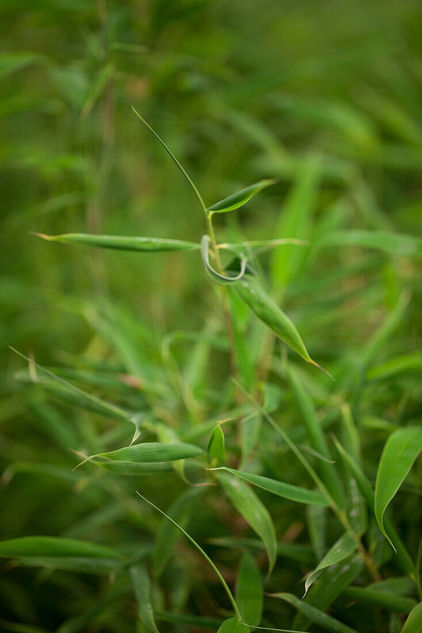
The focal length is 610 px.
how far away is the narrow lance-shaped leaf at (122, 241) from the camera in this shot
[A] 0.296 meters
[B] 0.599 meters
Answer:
[A]
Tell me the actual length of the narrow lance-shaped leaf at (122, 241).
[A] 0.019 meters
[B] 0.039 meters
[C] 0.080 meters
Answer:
[C]
